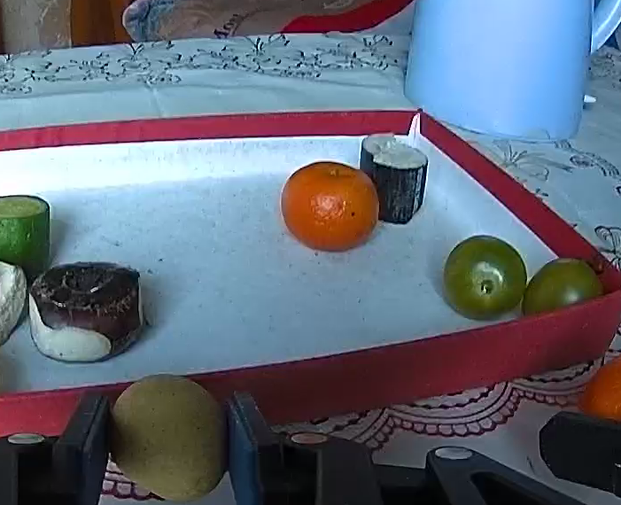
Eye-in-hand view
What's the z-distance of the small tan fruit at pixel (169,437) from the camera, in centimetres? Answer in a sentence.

Seen from the camera, the small tan fruit at pixel (169,437) lies at a depth of 13.2 centimetres.

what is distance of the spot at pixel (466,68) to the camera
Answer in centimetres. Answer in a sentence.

The spot at pixel (466,68) lies at roughly 46.9 centimetres from the camera.

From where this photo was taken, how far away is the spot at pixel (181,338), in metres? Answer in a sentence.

Seen from the camera, the spot at pixel (181,338) lies at a depth of 0.238 metres.

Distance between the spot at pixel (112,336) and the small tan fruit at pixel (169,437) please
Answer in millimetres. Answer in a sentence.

The segment joining the spot at pixel (112,336) and the small tan fruit at pixel (169,437) has a length of 91 millimetres.

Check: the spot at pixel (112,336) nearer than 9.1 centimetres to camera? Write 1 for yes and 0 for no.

0

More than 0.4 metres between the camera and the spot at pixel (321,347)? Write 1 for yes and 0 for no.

0

